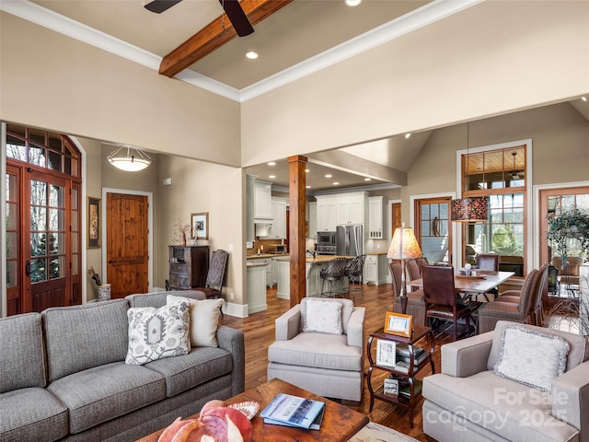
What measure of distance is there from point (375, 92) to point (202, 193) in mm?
3731

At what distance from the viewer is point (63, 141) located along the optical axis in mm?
5074

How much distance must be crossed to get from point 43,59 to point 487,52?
13.8 feet

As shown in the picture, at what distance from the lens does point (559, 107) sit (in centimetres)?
579

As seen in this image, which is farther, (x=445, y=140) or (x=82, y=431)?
(x=445, y=140)

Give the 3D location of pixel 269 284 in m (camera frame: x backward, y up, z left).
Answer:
(-7.99, -1.58, 0.62)

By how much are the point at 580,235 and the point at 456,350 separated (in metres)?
3.94

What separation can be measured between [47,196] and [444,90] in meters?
5.31

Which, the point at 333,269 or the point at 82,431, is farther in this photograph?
the point at 333,269

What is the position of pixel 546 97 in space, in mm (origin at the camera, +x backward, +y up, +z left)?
(-2594, 989, -2012)

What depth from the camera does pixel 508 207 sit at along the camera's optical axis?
634 centimetres

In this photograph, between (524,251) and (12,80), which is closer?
(12,80)

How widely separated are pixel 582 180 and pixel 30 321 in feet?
24.8

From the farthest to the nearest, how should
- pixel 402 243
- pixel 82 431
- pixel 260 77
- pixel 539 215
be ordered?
1. pixel 539 215
2. pixel 260 77
3. pixel 402 243
4. pixel 82 431

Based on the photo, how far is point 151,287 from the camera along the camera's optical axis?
23.7ft

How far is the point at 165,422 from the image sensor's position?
2.15m

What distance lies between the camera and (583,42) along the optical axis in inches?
96.0

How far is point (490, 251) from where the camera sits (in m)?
6.60

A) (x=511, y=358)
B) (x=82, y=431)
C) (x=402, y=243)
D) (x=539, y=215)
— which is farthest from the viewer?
(x=539, y=215)

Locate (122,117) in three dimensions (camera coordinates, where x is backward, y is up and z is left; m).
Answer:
(-3.80, 1.21, 2.01)

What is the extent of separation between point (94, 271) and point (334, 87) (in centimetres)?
539

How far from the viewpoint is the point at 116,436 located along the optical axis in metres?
1.94

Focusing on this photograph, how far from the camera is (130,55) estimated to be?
383 cm
